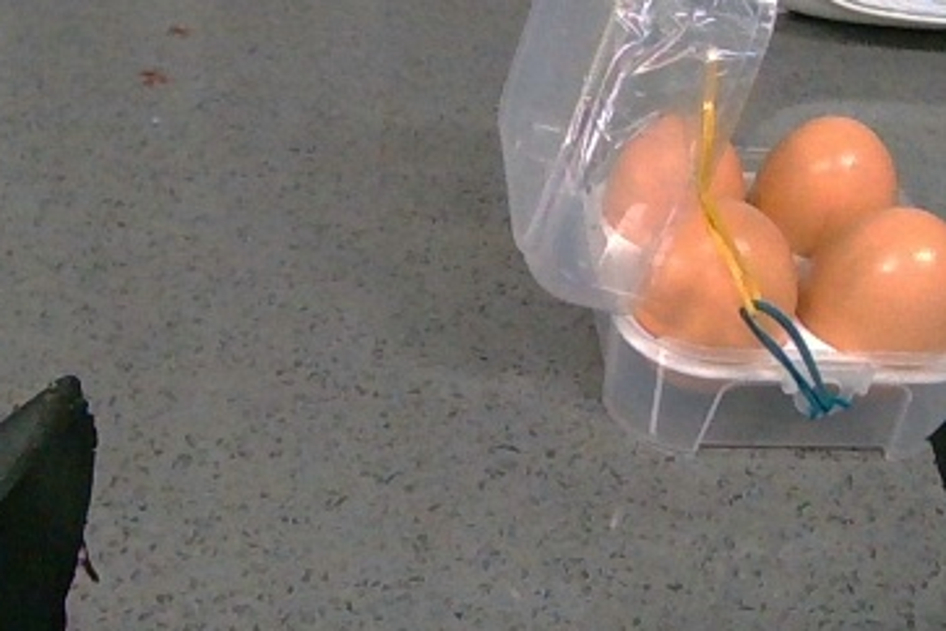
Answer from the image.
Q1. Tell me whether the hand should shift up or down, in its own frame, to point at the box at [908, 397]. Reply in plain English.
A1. Move down.

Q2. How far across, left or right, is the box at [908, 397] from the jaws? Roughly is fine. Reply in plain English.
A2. 11 centimeters right.

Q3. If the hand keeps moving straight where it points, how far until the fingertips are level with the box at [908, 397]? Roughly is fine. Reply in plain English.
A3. Estimated 12 centimeters.

